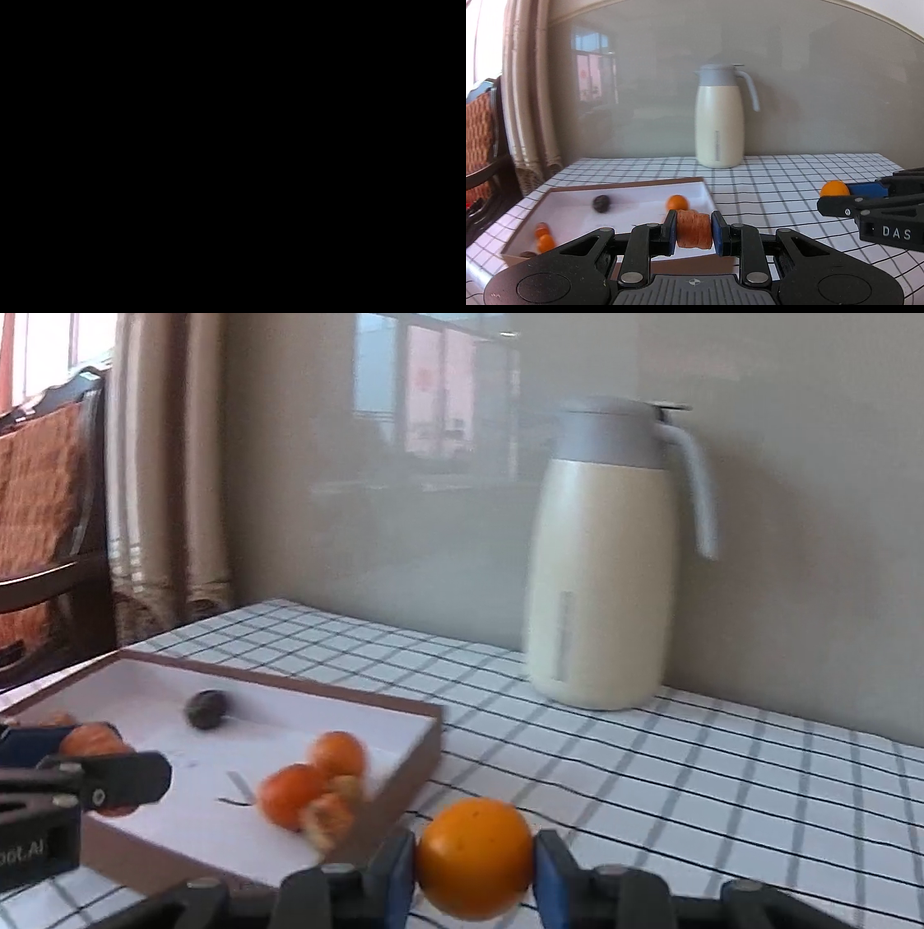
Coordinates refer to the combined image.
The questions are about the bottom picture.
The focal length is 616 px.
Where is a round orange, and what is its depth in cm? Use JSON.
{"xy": [474, 867], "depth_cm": 13.1}
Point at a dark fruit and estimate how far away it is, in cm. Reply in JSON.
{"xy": [207, 708], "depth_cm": 46.8}
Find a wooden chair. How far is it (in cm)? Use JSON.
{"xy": [4, 534], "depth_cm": 102.1}
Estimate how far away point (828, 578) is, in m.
0.504
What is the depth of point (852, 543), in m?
0.482
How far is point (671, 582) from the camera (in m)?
0.520
